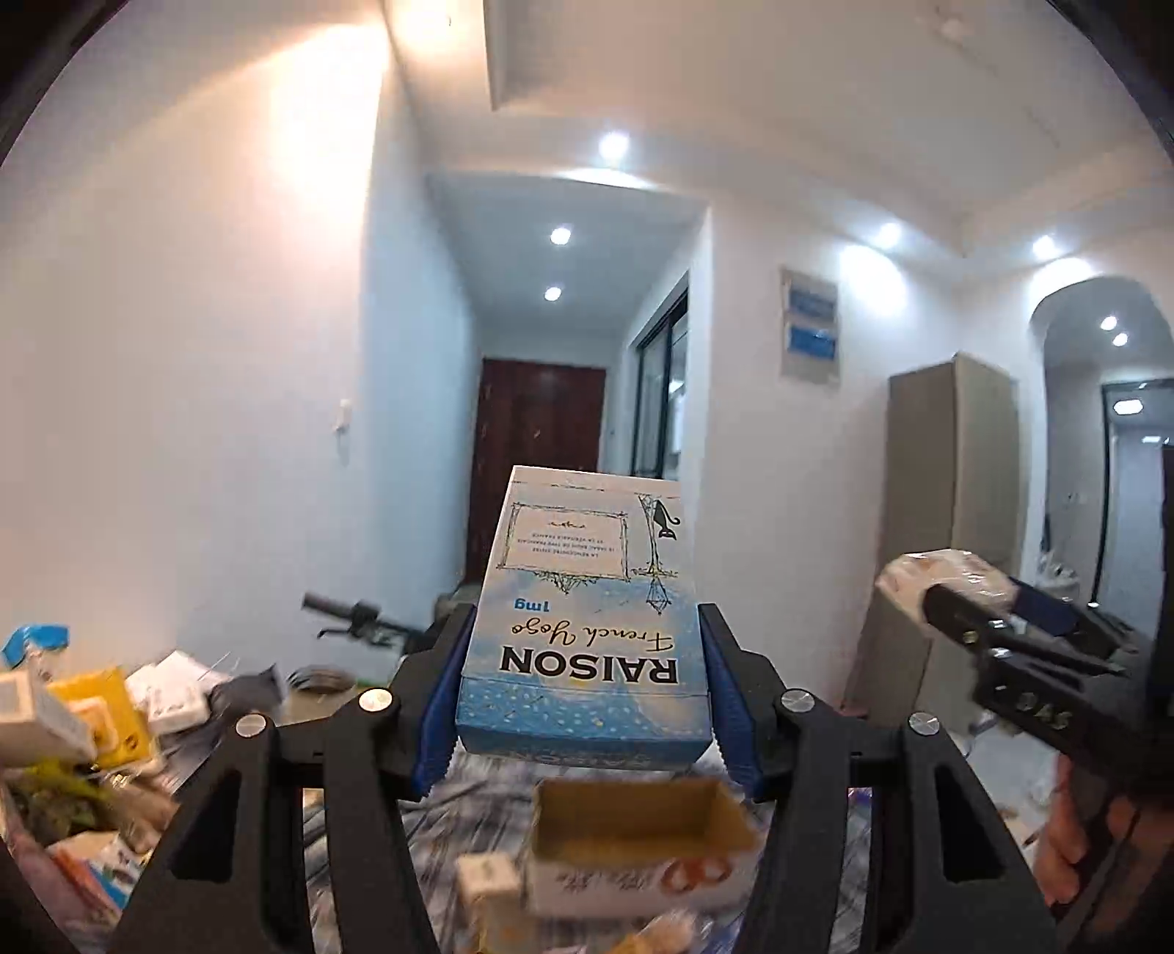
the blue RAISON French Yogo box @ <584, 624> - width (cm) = 5.2
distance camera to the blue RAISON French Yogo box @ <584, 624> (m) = 0.099
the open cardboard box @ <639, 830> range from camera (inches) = 16.4
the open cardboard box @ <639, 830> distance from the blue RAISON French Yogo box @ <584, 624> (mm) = 483
